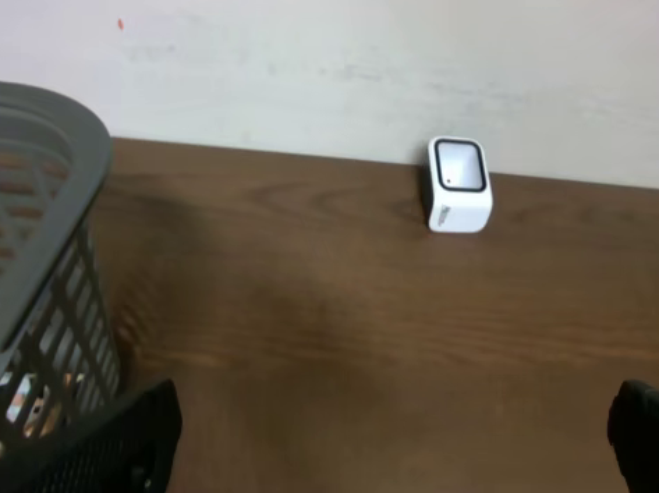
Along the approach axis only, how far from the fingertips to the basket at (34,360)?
approximately 0.108m
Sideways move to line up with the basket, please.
0.183m left
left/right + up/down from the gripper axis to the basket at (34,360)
0.183m left, 0.081m down
